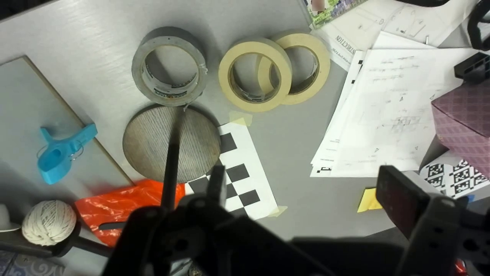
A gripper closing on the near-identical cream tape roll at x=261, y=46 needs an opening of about 0.112 m.
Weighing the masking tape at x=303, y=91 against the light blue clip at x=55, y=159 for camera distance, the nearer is the light blue clip.
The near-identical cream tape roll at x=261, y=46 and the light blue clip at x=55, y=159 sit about 0.330 m from each other.
